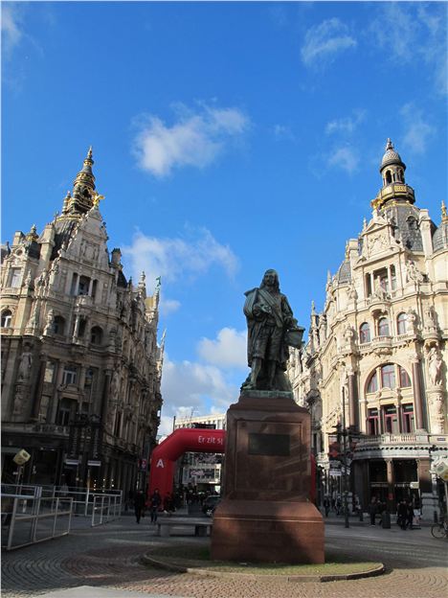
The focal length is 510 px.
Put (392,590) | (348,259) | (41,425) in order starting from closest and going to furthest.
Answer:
(392,590) → (41,425) → (348,259)

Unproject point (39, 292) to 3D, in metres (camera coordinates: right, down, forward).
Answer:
(-17.05, -0.58, 46.91)

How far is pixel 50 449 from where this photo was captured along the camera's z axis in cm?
4181

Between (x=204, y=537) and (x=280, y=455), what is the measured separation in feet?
26.2

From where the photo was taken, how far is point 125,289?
5734cm

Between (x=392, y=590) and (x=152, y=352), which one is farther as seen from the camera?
(x=152, y=352)

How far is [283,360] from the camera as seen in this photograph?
43.3 feet

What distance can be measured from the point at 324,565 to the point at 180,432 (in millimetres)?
25560

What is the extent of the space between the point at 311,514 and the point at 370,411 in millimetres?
39322

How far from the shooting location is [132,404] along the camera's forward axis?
5800 cm

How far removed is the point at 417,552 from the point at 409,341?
3174 cm

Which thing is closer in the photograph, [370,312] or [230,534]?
[230,534]

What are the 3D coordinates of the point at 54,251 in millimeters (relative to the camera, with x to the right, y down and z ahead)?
(-17247, -4810, 51469)

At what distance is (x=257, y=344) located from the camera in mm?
13070

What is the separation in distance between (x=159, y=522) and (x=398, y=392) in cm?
3382

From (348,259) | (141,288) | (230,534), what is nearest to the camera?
(230,534)

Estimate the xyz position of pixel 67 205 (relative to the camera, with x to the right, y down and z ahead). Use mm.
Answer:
(-18365, -10952, 59500)

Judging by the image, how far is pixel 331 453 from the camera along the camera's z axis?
109ft

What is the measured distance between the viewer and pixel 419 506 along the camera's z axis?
131ft

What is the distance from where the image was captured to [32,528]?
1370 cm

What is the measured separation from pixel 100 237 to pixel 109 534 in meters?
39.4

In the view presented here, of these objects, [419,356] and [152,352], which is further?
[152,352]

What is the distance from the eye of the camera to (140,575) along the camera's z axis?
9.20 metres
